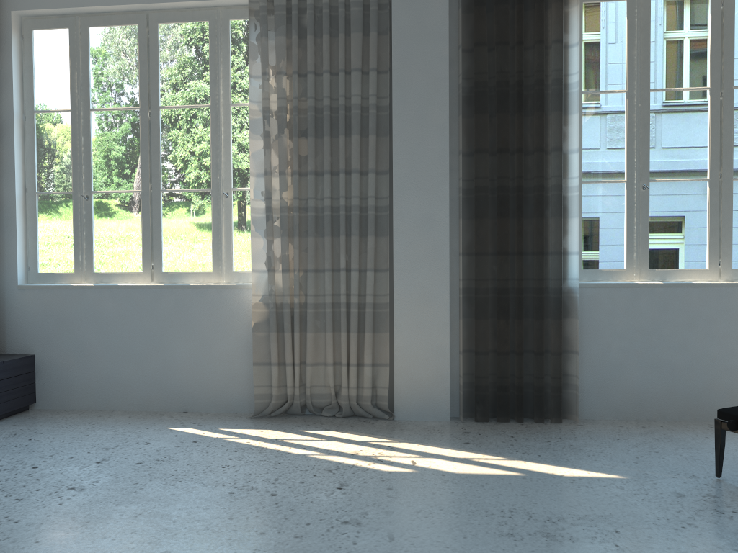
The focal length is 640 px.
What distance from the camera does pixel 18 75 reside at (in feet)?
15.5

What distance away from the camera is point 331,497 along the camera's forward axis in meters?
2.89

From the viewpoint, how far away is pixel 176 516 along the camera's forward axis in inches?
106

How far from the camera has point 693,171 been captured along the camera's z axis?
428 cm

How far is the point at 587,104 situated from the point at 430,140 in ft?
3.65

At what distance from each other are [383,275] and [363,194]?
22.4 inches

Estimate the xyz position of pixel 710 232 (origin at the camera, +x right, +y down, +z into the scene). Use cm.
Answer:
(229, -35, 427)

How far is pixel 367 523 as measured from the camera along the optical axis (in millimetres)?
2594

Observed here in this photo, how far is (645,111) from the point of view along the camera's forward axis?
4293 millimetres

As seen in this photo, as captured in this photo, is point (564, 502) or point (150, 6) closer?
point (564, 502)

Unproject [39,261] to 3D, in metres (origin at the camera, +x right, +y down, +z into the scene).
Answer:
(-2.48, -0.17, 4.80)

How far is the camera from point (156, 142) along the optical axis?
184 inches

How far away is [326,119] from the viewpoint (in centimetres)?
433

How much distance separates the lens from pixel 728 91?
13.9ft

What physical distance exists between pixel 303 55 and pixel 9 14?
221 centimetres

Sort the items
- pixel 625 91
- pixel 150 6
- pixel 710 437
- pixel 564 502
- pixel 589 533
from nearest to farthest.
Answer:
pixel 589 533, pixel 564 502, pixel 710 437, pixel 625 91, pixel 150 6

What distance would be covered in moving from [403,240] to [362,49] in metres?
1.34

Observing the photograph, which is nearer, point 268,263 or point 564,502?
point 564,502

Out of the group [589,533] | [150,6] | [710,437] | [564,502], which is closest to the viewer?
[589,533]

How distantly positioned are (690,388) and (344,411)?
7.55 ft

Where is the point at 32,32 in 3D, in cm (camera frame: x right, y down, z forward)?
(-250, -187, 474)

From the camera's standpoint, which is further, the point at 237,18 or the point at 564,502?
the point at 237,18

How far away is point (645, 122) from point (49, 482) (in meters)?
4.16
